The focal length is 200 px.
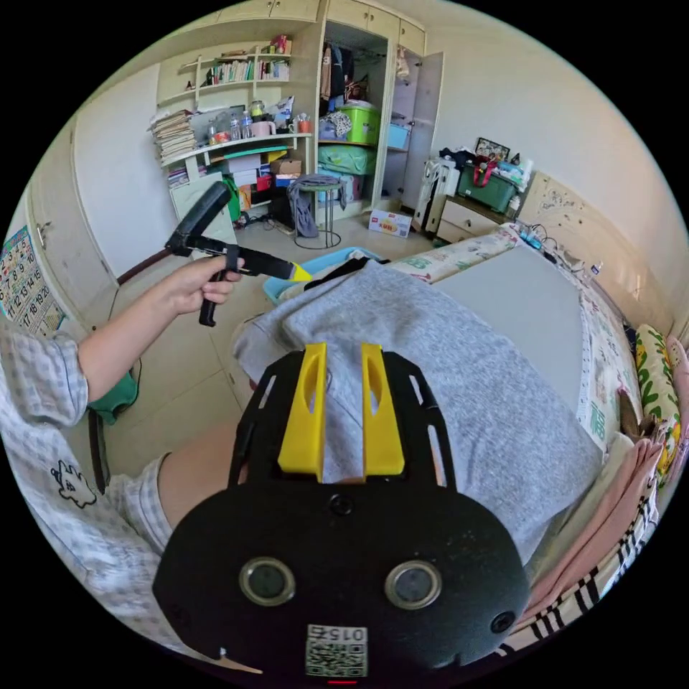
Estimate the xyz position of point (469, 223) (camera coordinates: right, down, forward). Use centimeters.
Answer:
(142.3, -151.5, 187.2)

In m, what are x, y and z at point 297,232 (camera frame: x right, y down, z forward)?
(-0.635, -1.484, 2.229)

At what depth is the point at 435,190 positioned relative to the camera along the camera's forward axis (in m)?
2.027

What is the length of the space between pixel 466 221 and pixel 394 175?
6.594ft

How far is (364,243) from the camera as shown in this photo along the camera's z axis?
7.596 ft

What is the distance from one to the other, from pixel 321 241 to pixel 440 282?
6.843 ft

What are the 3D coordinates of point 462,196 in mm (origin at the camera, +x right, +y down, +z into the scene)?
(1534, -2092, 2001)

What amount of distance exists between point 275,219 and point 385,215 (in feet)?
5.305

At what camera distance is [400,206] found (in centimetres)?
323.3

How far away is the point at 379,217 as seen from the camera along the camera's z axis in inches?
95.49

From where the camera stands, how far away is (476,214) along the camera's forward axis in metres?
1.744

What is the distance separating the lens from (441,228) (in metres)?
2.217

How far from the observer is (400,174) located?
9.182 ft

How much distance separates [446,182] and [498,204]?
0.718 meters

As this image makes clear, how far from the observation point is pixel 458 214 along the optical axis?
1902 millimetres

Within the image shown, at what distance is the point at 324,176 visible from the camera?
1.642 meters

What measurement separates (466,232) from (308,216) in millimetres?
1938

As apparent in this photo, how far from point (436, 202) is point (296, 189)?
178.8cm
